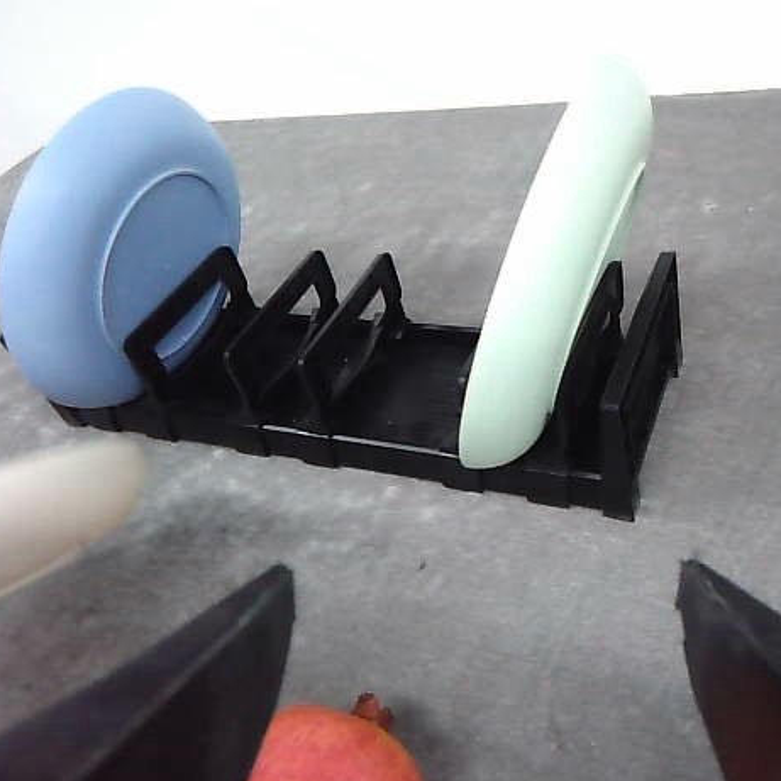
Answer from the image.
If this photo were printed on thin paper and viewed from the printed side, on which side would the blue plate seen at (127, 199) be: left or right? left
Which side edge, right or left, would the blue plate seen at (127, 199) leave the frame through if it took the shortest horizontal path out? left
